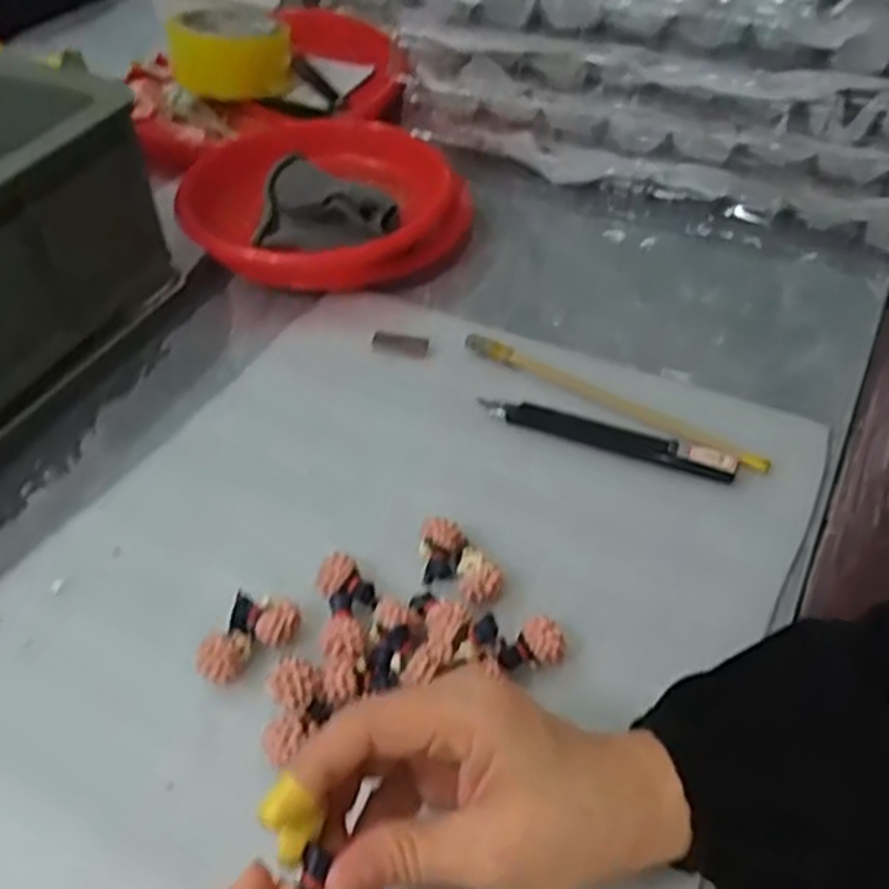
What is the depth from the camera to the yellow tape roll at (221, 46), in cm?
73.6
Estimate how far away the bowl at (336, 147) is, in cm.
56.5
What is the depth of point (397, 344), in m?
0.500
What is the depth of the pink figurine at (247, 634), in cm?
36.5
